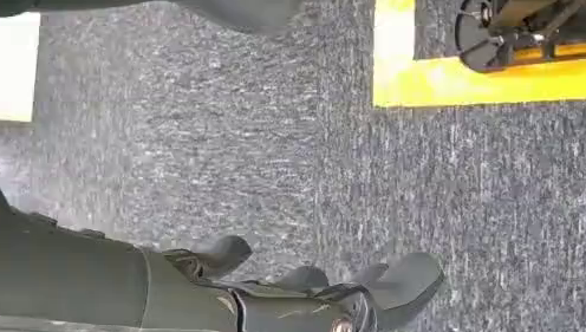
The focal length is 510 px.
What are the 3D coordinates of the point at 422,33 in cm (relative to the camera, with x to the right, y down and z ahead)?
(17.4, -17.8, 67.5)

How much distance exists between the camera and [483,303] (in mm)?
626

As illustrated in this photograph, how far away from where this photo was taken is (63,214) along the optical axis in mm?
1257

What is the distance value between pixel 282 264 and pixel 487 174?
358 millimetres

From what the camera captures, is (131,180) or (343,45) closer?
(343,45)

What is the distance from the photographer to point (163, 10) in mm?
1025

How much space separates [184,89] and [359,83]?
38.7 cm

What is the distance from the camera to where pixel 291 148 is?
818 mm

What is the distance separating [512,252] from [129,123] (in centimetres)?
80.0

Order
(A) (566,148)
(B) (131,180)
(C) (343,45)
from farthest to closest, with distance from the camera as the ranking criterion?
(B) (131,180) → (C) (343,45) → (A) (566,148)

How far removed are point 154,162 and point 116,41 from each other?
0.989ft

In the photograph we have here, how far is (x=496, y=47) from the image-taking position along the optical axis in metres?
0.596

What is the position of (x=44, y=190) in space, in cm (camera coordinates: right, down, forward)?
(-63.5, 6.2, 132.0)

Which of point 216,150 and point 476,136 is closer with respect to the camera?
point 476,136

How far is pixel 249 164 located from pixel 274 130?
0.256 ft

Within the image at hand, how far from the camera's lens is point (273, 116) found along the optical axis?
840mm

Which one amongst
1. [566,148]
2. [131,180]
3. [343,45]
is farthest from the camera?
[131,180]

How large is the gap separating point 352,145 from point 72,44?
0.835 m

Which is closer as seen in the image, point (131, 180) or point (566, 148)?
point (566, 148)

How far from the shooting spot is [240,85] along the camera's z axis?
889 millimetres

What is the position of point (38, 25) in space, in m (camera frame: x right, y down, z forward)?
(-0.677, -0.375, 1.351)

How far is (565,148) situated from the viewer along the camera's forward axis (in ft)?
1.849

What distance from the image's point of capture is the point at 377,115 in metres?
0.718
